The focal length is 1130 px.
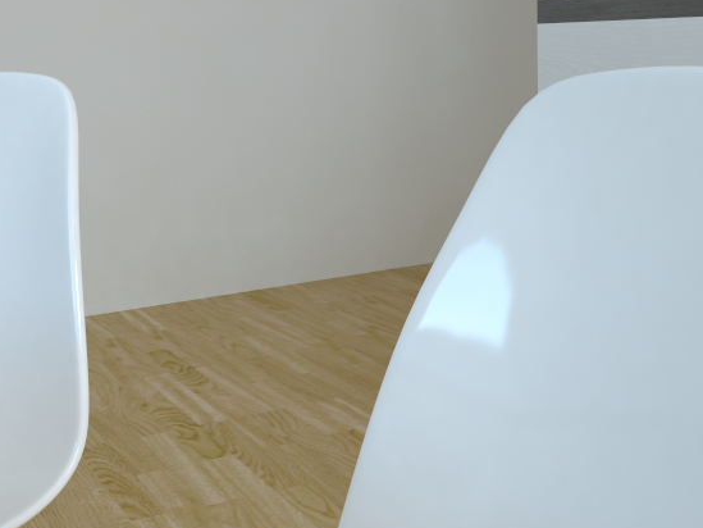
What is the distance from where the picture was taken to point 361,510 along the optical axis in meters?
0.75

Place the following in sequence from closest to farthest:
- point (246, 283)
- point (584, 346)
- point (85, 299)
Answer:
point (584, 346) < point (85, 299) < point (246, 283)

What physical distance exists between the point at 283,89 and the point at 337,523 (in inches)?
85.7

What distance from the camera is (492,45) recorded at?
4395 mm

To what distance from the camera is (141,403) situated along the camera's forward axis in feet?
9.51

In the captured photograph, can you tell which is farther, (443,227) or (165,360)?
(443,227)

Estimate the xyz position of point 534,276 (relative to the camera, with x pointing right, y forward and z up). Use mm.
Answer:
(104, 659, -7)

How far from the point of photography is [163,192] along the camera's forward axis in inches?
153

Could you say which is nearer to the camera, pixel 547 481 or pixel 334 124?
pixel 547 481

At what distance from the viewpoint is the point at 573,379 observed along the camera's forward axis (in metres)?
0.63

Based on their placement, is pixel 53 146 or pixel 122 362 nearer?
pixel 53 146

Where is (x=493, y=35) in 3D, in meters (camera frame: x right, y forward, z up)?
(0.54, 4.39, 0.87)

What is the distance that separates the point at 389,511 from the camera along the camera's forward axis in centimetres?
73

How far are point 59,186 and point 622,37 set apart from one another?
84cm

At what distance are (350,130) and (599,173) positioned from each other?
3.58 m

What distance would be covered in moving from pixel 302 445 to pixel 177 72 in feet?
5.64

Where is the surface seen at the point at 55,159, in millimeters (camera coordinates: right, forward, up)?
(-321, 1208, 114)

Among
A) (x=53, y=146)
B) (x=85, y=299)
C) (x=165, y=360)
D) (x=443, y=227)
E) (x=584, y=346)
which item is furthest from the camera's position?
(x=443, y=227)

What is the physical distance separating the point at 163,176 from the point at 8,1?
770 mm

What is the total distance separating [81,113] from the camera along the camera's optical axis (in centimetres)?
370

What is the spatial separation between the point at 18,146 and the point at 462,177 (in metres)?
3.28

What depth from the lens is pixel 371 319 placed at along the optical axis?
11.9 ft

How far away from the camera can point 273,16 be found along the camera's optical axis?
396cm
